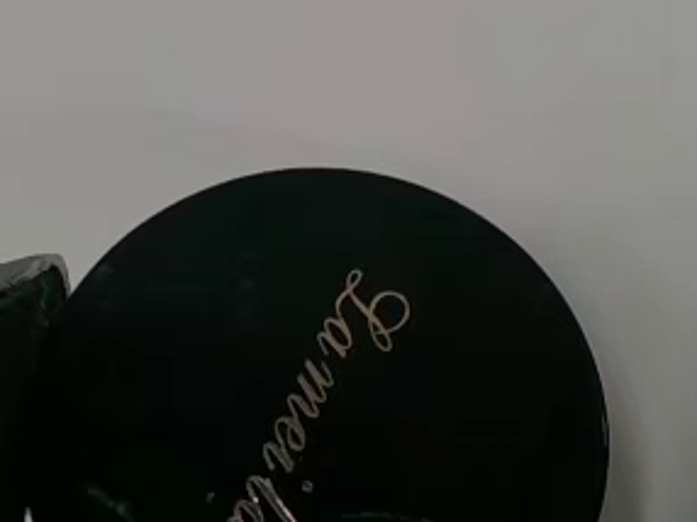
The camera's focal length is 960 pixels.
(1) Please report the distance between the lens and pixel x=149, y=271. Roughly is fine. Say it as you would aloud.
Solution: Three inches.
(2) Is pixel x=493, y=371 out past 1 inch from the camera? Return a boolean.
Solution: True
(3) what's the real distance pixel x=149, y=271 to pixel x=403, y=247
Roughly is fine. Say it as you would aloud.
Solution: One inch.
(4) Tell me how far into the scene pixel x=403, y=247 sits, measured from the camera. Roughly is fine. Say it as you would aloud.
Solution: Three inches.
(5) Are the camera and pixel x=413, y=225 more than 6 inches apart? Return a boolean.
Solution: False
(6) Give the depth of pixel x=84, y=493 relative to the camera. Roughly is fine. Say it as you would aloud.
Solution: Three inches.
(7) What's the distance from my viewpoint to pixel x=232, y=228? Roughly is fine. Say it as you would aloud.
Solution: Three inches.
